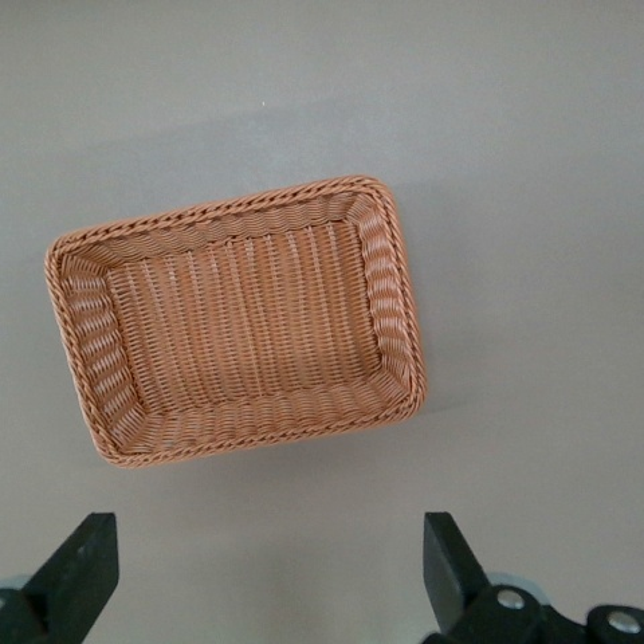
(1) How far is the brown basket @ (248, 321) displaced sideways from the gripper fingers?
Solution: left 5.0 cm
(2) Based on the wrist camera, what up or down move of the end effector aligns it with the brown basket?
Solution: up 3.4 cm
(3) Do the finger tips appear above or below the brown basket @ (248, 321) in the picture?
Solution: below
